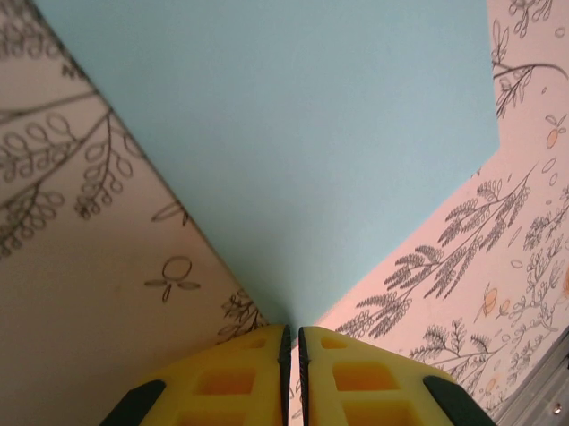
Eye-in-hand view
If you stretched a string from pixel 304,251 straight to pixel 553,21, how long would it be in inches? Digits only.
4.7
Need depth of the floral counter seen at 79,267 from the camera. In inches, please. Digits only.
2.5
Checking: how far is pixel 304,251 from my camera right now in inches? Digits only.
3.5
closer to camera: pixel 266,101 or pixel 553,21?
pixel 266,101
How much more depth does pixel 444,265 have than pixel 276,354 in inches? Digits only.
2.2
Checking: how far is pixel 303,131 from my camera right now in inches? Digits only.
3.1
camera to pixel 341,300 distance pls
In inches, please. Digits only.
4.0
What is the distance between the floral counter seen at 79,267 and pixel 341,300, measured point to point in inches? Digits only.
2.7
